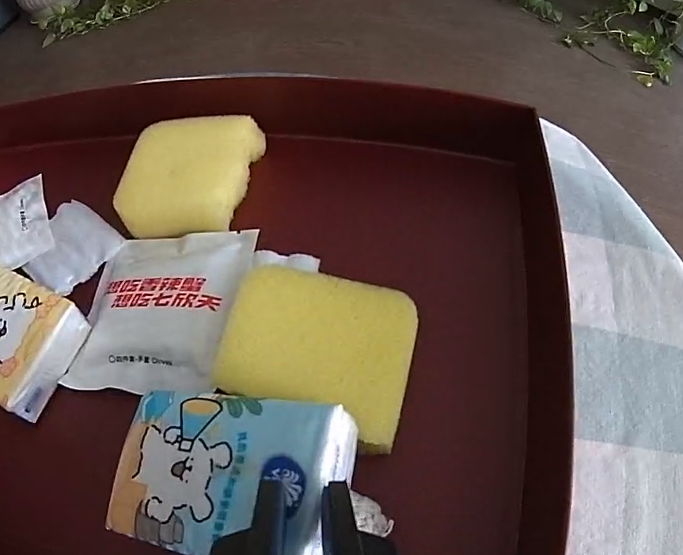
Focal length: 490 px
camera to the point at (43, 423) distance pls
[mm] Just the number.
170

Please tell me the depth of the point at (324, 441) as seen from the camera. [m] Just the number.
0.126

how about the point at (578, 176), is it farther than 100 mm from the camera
yes

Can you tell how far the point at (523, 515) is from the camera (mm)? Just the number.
148

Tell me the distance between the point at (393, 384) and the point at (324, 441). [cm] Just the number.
3.7

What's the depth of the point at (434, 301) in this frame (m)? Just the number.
0.200

